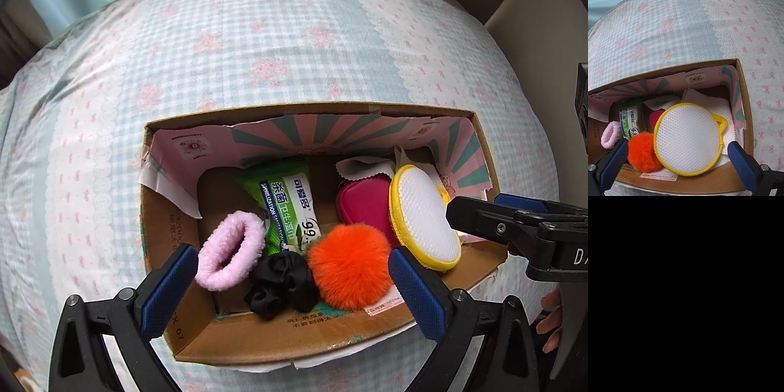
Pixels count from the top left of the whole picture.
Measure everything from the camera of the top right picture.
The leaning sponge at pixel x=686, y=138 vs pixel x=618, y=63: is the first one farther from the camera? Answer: no
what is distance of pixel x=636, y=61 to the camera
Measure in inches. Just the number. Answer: 11.2
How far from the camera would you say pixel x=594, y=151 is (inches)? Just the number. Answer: 7.7
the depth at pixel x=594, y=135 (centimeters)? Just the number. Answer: 20.7
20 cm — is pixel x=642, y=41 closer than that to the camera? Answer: no
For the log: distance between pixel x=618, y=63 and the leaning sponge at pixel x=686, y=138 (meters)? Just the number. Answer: 0.296
